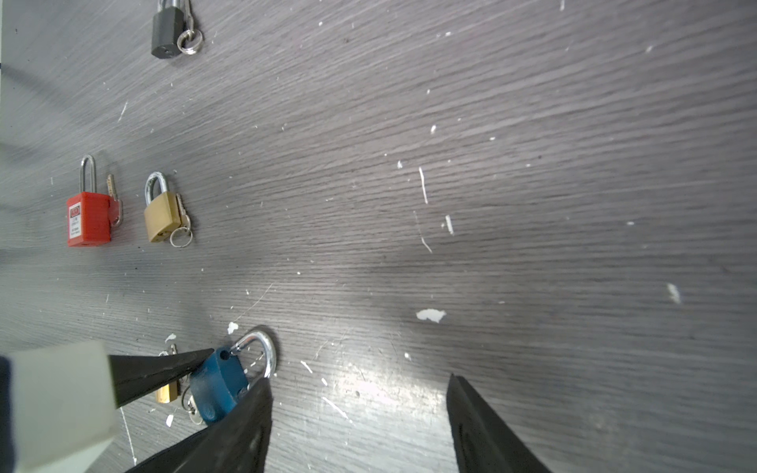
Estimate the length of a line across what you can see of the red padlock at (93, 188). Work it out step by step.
True size ~ 8.5 cm
Opposite edges: (92, 157), (95, 245)
Size in pixels = sqrt((95 - 92)**2 + (245 - 157)**2) = 88 px
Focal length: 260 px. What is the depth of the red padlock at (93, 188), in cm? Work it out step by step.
Distance from the camera = focal length * true size / size in pixels = 260 * 8.5 / 88 = 25.1 cm
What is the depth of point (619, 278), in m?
0.094
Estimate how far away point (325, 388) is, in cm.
14.8
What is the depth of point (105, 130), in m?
0.279
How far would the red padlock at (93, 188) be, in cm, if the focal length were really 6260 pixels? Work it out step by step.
Distance from the camera = focal length * true size / size in pixels = 6260 * 8.5 / 88 = 604.7 cm
